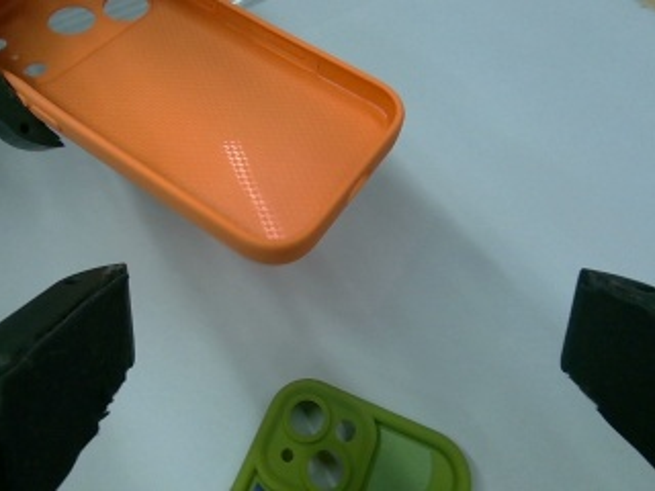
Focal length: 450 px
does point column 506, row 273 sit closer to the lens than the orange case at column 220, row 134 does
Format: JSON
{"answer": false}
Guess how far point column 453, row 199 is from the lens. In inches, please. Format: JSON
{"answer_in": 8.8}
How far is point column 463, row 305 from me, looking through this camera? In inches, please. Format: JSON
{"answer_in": 7.7}
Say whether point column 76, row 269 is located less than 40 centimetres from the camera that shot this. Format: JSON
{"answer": true}
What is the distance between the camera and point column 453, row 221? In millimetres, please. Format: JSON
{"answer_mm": 217}
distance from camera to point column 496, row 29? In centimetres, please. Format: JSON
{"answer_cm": 28.9}
